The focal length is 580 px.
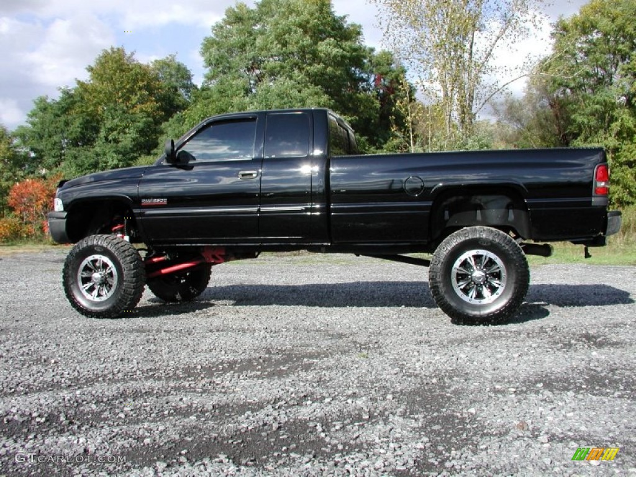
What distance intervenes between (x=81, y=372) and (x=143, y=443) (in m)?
1.40

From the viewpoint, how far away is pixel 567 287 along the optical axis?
7695 millimetres

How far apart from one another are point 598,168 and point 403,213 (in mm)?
1771

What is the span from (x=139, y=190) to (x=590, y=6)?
4496 cm

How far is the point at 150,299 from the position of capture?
7.61m

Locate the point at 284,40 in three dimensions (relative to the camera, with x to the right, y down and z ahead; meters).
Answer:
(-2.09, -12.28, 35.81)

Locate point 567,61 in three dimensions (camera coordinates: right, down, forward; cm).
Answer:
(1311, -930, 3034)

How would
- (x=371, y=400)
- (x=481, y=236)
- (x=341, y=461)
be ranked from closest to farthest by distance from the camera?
(x=341, y=461), (x=371, y=400), (x=481, y=236)

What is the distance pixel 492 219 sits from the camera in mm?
5617

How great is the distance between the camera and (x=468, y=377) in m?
3.72

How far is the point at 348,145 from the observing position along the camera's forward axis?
680 cm

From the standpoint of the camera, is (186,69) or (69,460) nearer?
(69,460)

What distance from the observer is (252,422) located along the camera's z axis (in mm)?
3035

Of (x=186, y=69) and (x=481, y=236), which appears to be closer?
(x=481, y=236)

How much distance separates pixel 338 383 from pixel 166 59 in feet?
210

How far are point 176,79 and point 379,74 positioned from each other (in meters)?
26.7

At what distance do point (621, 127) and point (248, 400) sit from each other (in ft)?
133

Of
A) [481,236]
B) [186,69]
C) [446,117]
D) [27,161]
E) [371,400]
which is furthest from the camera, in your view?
[186,69]

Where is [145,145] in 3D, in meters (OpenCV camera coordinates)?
(-14.32, -7.74, 47.91)

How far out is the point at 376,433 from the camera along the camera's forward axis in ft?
9.37

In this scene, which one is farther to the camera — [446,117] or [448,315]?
[446,117]

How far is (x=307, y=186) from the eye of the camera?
5684 millimetres

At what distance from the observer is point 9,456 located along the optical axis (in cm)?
268
